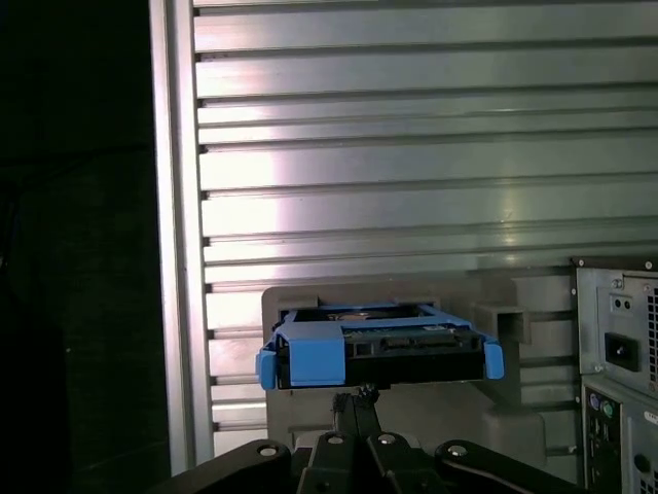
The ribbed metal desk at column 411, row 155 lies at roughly 13.9 inches from the camera.
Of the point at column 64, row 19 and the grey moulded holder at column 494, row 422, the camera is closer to the grey moulded holder at column 494, row 422.
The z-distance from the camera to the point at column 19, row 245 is 45.6 inches.
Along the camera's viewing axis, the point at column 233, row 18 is 13.8 inches out.
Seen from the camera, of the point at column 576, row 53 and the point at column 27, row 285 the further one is the point at column 27, row 285.
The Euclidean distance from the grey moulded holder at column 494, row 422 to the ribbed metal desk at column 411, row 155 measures 8.8 inches.
